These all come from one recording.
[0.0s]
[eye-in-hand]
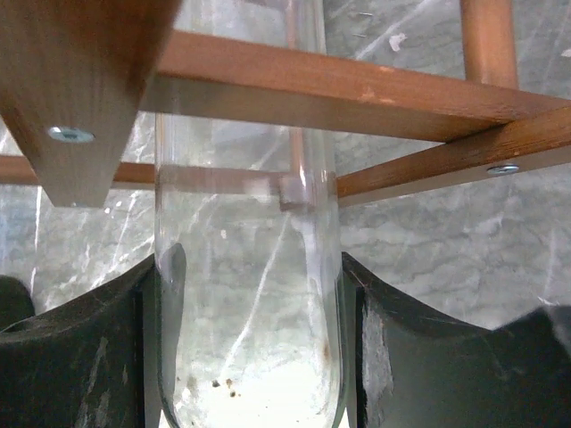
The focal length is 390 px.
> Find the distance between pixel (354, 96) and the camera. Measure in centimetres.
7.8 cm
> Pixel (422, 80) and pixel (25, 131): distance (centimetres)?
8.3 cm
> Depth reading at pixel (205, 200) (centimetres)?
11.0 cm
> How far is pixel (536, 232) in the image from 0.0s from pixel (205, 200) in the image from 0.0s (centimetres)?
14.9 cm
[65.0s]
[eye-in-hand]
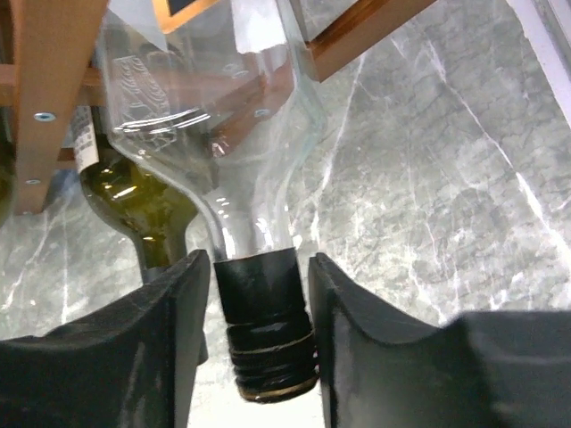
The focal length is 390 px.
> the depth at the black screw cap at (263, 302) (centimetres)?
11.8 cm
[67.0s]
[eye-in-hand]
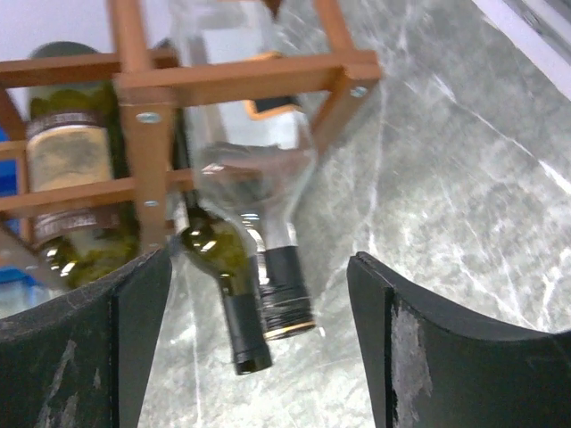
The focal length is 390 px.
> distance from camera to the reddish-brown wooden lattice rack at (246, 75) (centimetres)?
17.7 cm
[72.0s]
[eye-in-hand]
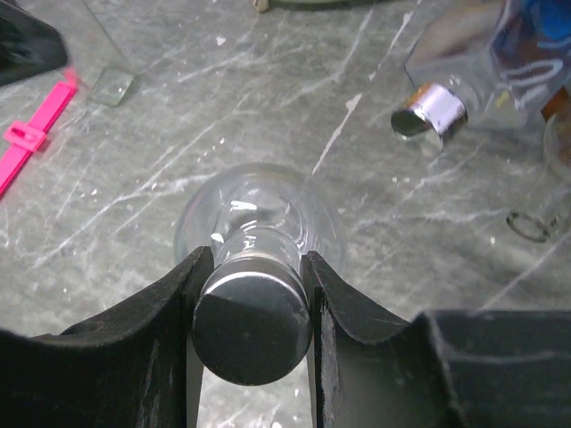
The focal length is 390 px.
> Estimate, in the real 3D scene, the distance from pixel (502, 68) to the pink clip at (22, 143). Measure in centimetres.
46.1 cm
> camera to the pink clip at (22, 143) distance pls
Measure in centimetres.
42.0 cm
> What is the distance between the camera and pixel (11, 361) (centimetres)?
3.9 cm
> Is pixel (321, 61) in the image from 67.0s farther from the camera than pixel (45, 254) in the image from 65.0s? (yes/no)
No
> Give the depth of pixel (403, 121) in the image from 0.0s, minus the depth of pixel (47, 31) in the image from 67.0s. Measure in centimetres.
-35.5 cm
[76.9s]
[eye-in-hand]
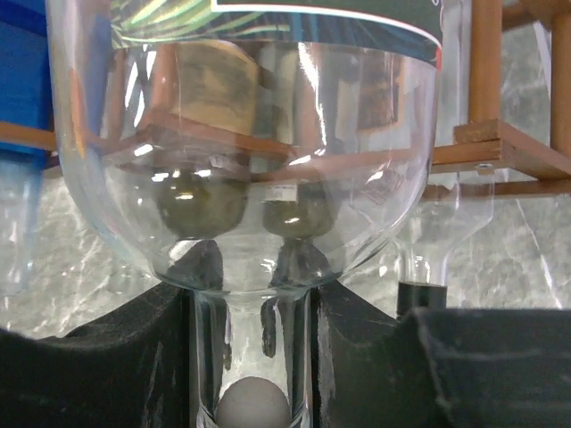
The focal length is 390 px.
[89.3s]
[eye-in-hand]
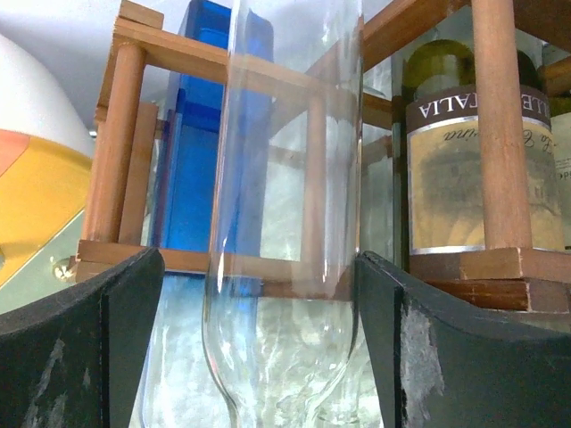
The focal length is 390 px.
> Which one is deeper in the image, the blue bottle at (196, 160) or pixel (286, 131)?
The blue bottle at (196, 160)
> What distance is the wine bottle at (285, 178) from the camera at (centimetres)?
14.5 cm
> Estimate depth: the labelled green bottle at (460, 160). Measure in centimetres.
16.8 cm
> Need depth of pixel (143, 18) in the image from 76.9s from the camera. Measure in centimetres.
7.0 cm
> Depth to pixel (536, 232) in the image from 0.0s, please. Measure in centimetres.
17.3 cm
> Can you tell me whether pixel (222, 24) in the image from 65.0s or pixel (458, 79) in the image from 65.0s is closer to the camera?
Pixel (222, 24) in the image from 65.0s
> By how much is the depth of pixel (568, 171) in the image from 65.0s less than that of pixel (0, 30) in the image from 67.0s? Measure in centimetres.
16.8 cm
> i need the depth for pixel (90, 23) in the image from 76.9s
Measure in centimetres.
7.4 cm
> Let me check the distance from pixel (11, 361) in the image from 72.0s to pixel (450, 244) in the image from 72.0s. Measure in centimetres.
32.9 cm
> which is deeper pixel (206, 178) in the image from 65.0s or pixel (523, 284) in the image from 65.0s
Pixel (523, 284) in the image from 65.0s
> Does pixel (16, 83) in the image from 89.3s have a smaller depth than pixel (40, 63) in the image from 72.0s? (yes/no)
No
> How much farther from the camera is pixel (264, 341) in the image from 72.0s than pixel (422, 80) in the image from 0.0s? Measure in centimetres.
2.4 cm
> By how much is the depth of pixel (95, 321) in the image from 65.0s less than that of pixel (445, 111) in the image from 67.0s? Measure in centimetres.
24.5 cm
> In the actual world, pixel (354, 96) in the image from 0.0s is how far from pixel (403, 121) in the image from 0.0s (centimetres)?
1.8 cm
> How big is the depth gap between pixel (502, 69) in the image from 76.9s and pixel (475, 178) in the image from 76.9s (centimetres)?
17.1 cm
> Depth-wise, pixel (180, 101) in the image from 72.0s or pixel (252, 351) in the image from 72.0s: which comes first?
Pixel (252, 351) in the image from 72.0s
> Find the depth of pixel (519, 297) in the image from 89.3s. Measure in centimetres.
10.9 cm
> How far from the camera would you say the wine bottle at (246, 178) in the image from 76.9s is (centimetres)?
7.7 cm
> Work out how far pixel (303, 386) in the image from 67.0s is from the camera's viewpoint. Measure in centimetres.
35.5 cm
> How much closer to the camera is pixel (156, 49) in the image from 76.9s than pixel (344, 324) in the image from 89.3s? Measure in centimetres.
6.7 cm
